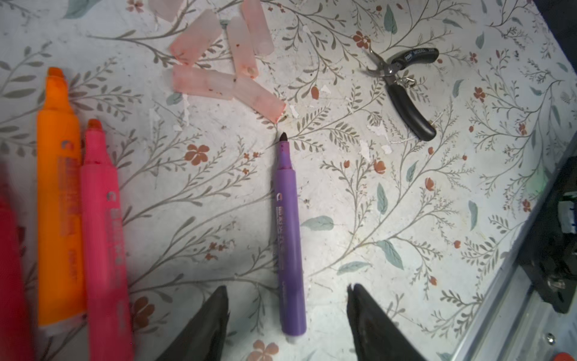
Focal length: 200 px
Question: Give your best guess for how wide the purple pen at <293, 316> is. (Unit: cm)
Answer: 1.4 cm

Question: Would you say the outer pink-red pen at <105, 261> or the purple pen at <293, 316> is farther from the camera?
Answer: the purple pen

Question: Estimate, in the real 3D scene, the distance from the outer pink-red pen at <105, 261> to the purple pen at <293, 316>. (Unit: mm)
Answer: 102 mm

